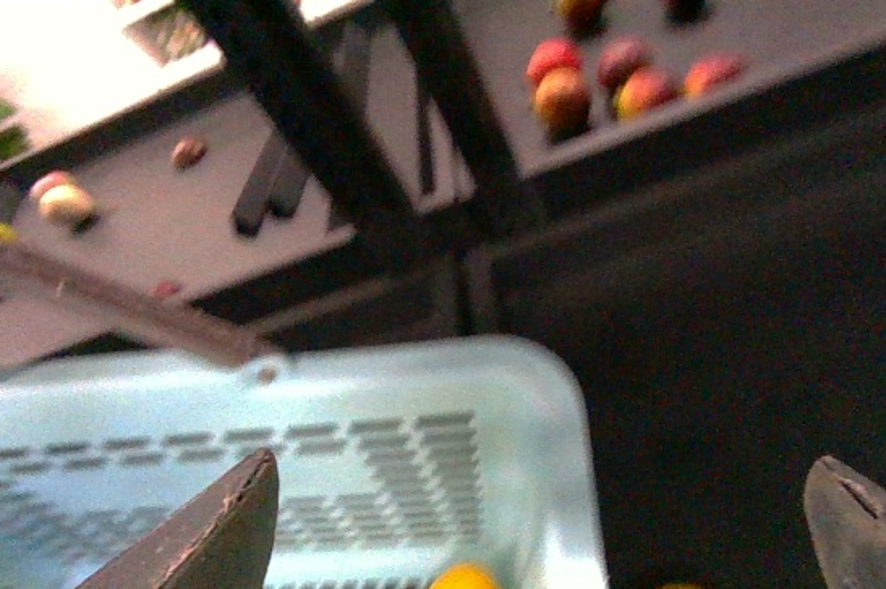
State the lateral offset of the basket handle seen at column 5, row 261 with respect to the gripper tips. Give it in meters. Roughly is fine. left 0.17
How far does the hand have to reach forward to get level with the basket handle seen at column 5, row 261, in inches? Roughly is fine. 5
